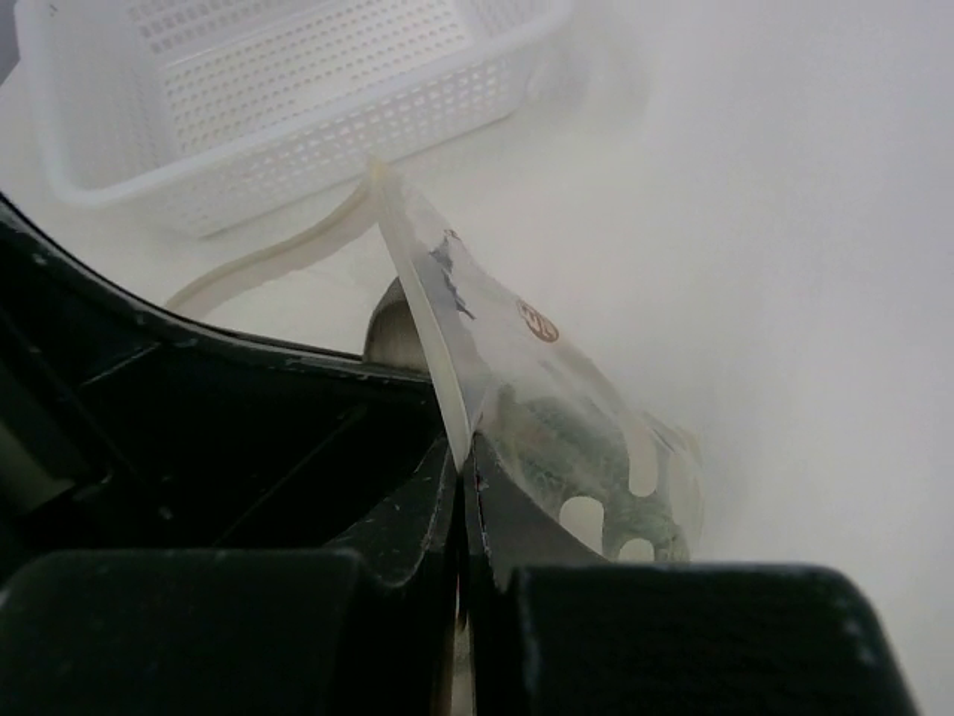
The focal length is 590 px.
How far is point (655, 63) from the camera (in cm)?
46.7
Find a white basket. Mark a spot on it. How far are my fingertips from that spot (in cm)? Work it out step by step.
Where the fingertips would meet: pixel (462, 442), depth ≈ 14.9 cm
White basket: pixel (298, 142), depth ≈ 36.9 cm
Forward = object depth - fingertip depth = 36.9 - 14.9 = 22.0 cm
Right of the fingertips ≈ -10.9 cm
Down from the fingertips ≈ -16.0 cm
Distance = √(forward² + right² + down²) = √(22.0² + (-10.9)² + (-16.0)²) = 29.3 cm
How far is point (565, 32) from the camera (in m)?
0.489
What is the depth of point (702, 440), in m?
0.357
